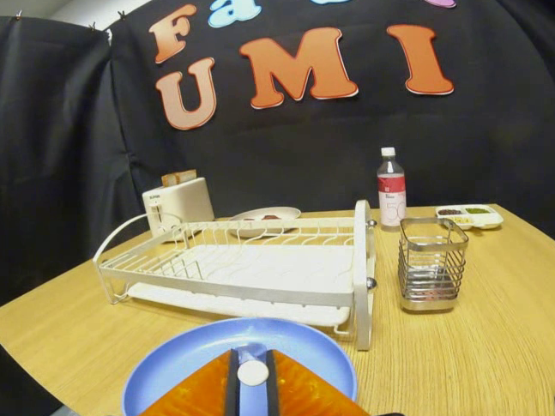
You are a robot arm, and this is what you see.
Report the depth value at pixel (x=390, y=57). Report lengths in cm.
Roughly 67.4 cm
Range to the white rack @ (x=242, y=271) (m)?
Roughly 0.450 m
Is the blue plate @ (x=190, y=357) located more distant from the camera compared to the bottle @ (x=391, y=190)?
No
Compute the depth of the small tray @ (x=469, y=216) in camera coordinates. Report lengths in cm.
Roughly 51.9 cm
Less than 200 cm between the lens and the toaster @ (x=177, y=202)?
Yes
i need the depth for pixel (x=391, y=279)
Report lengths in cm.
Roughly 36.6 cm
